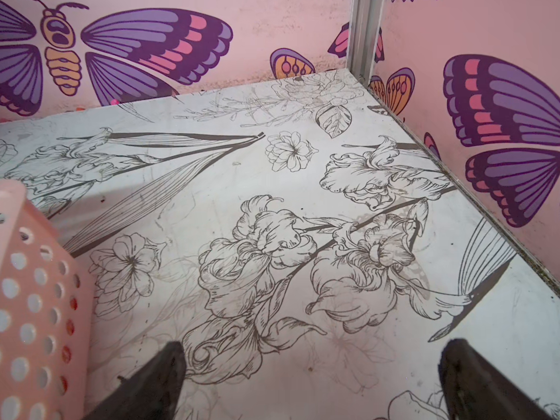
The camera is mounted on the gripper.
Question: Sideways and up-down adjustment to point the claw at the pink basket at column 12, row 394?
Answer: left 123 mm / down 25 mm

